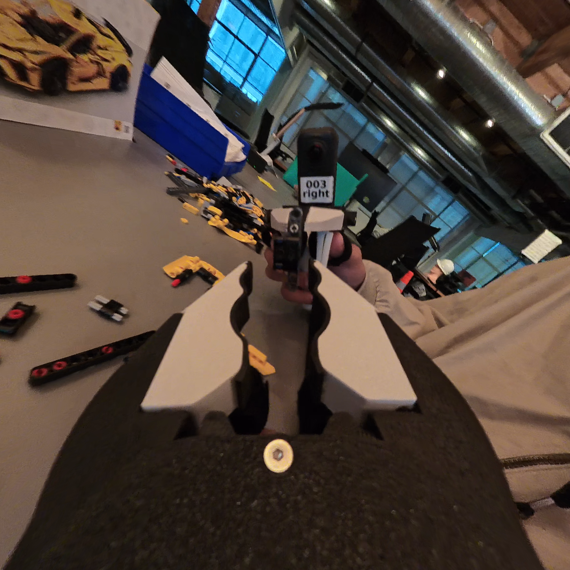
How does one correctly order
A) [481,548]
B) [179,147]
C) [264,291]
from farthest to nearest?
1. [179,147]
2. [264,291]
3. [481,548]

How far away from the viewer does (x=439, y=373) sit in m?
0.072

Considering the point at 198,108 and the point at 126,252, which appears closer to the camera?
the point at 126,252

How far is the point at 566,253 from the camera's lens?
4280 millimetres

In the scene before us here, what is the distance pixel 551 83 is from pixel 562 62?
0.713 feet

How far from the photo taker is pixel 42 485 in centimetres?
10.6

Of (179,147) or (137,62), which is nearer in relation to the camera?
(137,62)

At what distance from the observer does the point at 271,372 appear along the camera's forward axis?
23.7 centimetres

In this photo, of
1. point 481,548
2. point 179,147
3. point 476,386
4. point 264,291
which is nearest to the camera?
point 481,548

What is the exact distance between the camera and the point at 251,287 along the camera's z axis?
12.9 cm

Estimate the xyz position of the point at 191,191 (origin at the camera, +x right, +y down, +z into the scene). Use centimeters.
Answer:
(-16.1, -16.0, 42.1)

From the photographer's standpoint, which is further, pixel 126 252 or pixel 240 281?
pixel 126 252

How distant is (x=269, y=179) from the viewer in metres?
1.160

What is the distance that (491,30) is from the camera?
9.382 ft

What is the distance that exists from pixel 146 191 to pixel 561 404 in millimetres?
523

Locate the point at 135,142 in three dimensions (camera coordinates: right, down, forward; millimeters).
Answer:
(-282, -268, 460)

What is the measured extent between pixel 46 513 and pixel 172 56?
167.8 centimetres

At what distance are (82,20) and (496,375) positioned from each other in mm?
621

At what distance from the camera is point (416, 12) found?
263.8cm

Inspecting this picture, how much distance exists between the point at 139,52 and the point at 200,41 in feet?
4.412

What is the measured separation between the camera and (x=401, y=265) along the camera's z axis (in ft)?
10.702

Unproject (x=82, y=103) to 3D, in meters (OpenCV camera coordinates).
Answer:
(-0.285, -0.254, 0.343)

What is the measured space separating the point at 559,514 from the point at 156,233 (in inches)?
17.22
